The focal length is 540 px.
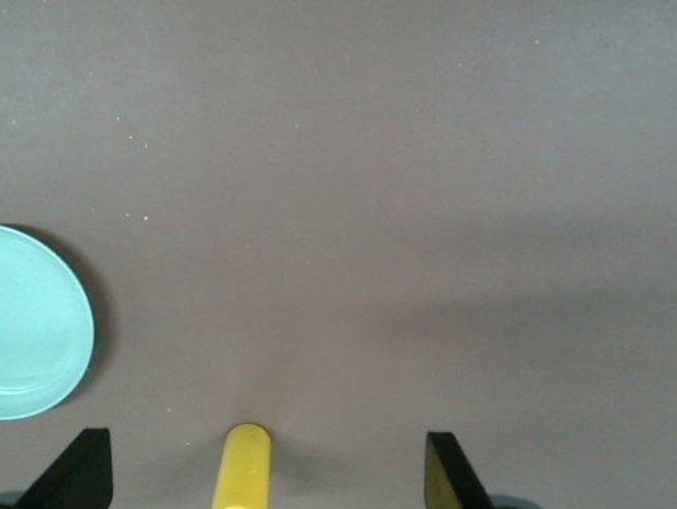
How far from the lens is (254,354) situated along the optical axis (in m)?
0.548

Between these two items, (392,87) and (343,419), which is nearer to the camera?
(392,87)

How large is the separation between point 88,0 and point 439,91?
328 mm

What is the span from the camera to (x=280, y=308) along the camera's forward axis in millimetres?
538

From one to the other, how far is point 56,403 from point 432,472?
0.490 metres

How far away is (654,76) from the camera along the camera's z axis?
514mm

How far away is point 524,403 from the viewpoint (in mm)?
579

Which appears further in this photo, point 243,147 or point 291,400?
point 291,400

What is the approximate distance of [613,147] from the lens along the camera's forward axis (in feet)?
1.725

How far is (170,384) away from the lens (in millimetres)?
550

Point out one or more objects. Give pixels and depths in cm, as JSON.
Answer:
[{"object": "yellow squeeze bottle", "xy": [240, 491], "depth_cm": 42.6}]

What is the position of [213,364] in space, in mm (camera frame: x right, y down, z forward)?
(-128, 113, 548)

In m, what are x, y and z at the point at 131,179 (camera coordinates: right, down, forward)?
(-0.197, -0.072, 0.502)

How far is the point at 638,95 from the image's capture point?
0.517m

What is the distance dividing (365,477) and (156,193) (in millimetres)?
372

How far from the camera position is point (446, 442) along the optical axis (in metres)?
0.139

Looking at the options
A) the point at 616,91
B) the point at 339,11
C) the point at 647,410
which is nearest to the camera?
the point at 339,11

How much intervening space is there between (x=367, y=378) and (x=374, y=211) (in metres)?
0.174
